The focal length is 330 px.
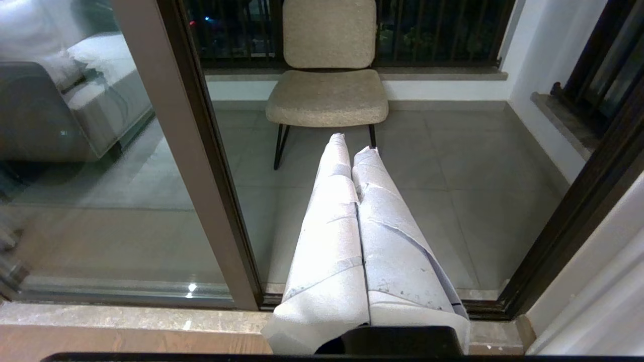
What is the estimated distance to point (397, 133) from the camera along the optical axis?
2.108 meters

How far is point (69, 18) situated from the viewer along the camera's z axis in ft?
1.854

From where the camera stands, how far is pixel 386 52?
2.225 meters

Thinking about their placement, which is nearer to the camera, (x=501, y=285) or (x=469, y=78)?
(x=501, y=285)

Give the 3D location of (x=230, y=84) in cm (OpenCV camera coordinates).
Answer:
(-66.8, -75.8, 238.4)

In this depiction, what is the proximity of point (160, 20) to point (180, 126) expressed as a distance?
0.217 metres

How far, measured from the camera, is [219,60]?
2.373 meters

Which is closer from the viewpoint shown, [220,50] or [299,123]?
[299,123]

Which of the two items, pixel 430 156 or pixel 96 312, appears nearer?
pixel 96 312

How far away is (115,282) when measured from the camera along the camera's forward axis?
130.9cm

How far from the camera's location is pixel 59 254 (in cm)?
117.3

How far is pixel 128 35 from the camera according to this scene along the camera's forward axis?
0.578 meters

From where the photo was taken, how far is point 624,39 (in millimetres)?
1366

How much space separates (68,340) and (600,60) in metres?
2.581

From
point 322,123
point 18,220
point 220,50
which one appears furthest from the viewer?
point 220,50

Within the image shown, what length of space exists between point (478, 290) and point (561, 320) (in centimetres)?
44.6

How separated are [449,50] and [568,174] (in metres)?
1.080

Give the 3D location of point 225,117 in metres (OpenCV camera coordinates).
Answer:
(-0.682, -0.503, 2.311)

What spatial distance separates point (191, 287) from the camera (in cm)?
128.7

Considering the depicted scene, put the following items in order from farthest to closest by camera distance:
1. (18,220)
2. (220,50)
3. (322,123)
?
(220,50) > (322,123) > (18,220)

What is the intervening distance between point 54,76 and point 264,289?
1.045 meters

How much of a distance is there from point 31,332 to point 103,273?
0.405m

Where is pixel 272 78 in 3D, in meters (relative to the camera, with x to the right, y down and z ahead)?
(-0.353, -0.779, 2.315)
